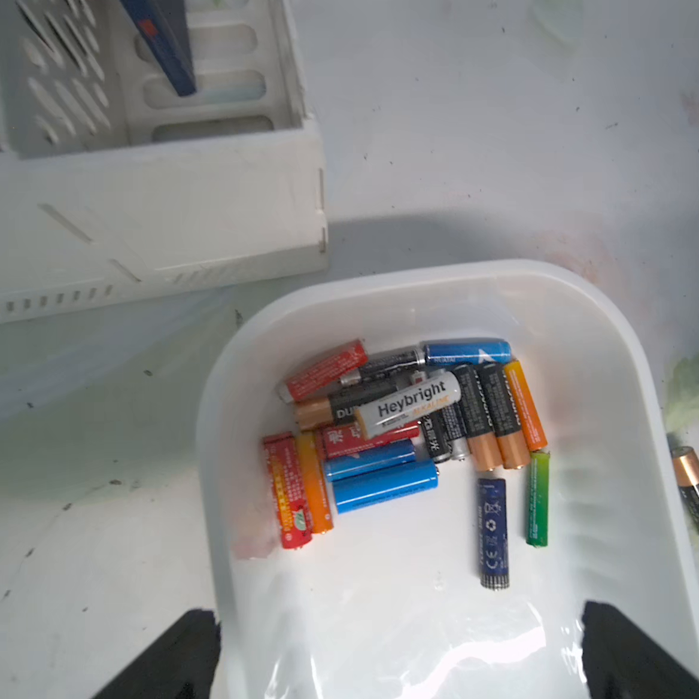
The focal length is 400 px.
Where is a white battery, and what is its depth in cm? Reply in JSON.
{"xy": [407, 401], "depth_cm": 17.8}
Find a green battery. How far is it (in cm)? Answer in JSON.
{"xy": [537, 497], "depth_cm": 19.7}
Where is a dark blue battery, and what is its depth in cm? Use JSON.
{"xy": [492, 531], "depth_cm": 19.1}
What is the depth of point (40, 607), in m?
0.17
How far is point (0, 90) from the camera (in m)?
0.11
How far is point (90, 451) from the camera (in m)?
0.18
